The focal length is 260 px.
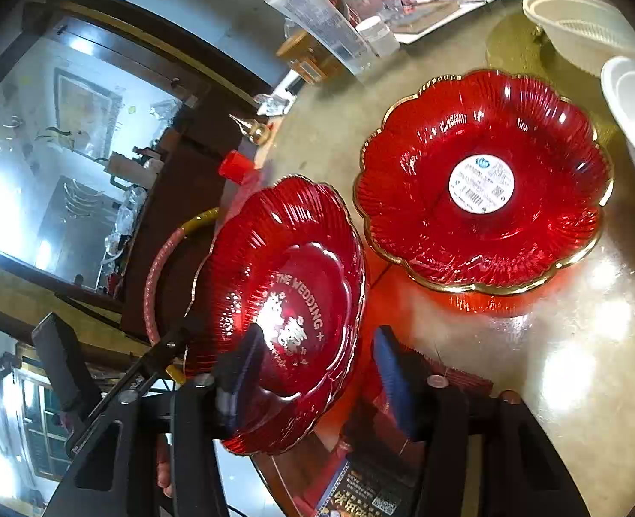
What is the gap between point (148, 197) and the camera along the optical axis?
3.065ft

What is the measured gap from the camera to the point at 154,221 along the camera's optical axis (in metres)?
0.941

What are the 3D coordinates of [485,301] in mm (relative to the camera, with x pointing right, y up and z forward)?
(107, -26, 142)

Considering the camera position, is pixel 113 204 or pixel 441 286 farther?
pixel 113 204

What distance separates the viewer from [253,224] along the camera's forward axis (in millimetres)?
236

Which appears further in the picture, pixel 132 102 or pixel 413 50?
pixel 132 102

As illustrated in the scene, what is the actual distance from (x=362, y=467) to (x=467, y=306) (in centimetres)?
12.4

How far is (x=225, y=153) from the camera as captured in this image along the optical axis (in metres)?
1.210

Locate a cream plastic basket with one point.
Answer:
(586,25)

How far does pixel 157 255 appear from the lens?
92.0 centimetres

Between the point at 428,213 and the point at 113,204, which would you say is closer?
the point at 428,213

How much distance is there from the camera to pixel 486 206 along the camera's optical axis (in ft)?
0.421

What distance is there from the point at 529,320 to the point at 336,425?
0.522 feet

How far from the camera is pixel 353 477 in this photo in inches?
4.89

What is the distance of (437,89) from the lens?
0.150 meters

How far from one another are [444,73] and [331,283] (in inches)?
10.51

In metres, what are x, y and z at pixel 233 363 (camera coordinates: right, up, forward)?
(-0.031, -0.039, 0.088)

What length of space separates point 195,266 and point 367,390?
39.64 inches
